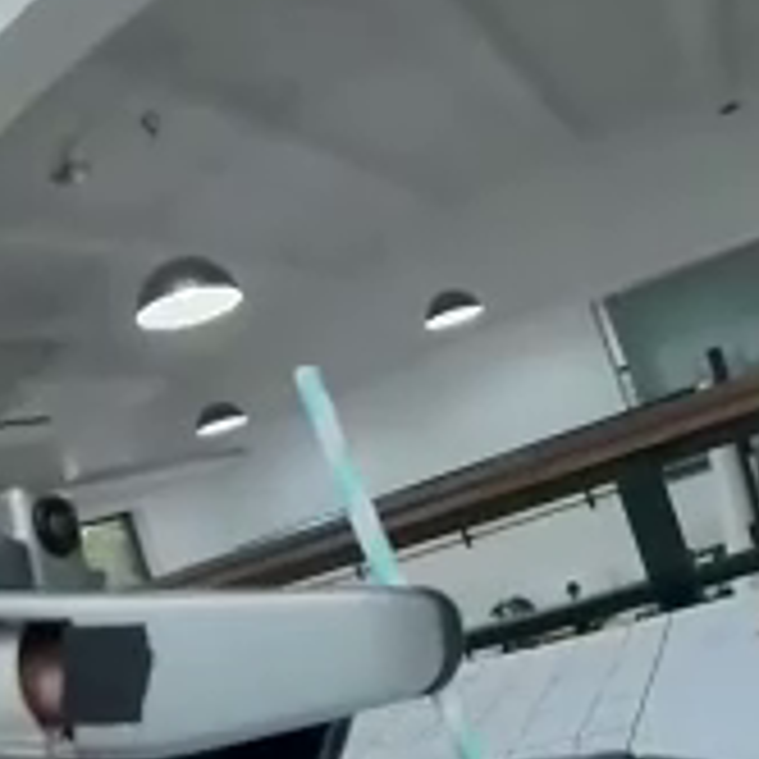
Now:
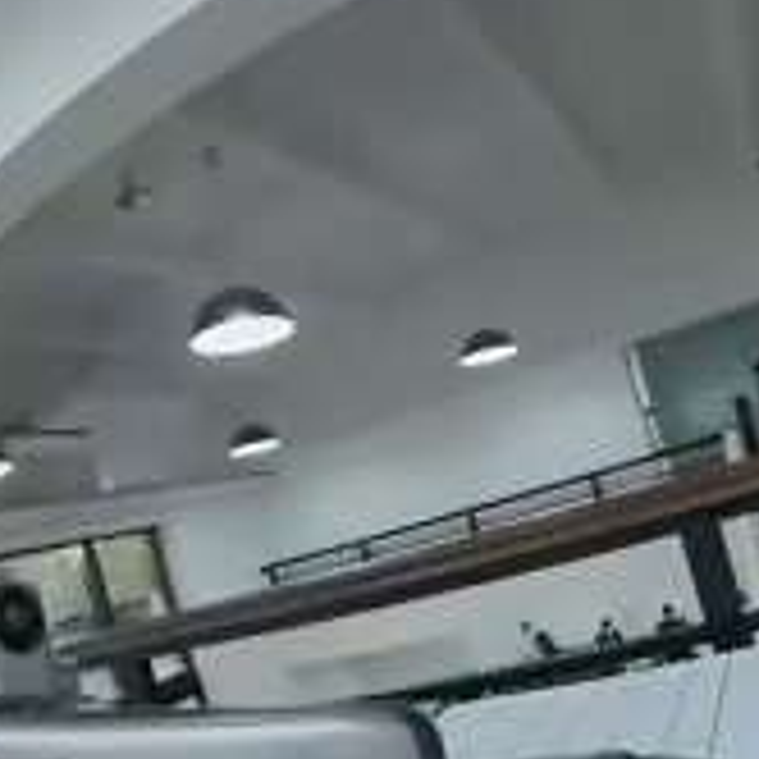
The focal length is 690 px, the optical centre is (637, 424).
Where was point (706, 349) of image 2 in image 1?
[678, 303]
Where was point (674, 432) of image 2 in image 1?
[649, 388]
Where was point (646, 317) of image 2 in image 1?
[615, 271]
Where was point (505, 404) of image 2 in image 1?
[474, 366]
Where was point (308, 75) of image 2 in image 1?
[245, 32]
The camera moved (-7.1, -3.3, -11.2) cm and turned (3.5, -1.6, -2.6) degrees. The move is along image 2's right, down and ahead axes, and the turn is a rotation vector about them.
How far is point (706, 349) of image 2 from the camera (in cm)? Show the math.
Same point in image 1: (678, 303)
Lens distortion: small
Corrected for the turn = (678, 303) rotated by (-3.5, 1.6, 2.6) degrees = (701, 348)
Disparity in x = 701 - 706 = -5 px, too small to triangulate
Depth ≈ 562.6 cm
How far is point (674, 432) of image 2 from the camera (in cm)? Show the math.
Same point in image 1: (649, 388)
Lens distortion: small
Corrected for the turn = (649, 388) rotated by (-3.5, 1.6, 2.6) degrees = (669, 431)
Disparity in x = 669 - 674 = -5 px, too small to triangulate
Depth ≈ 565.3 cm
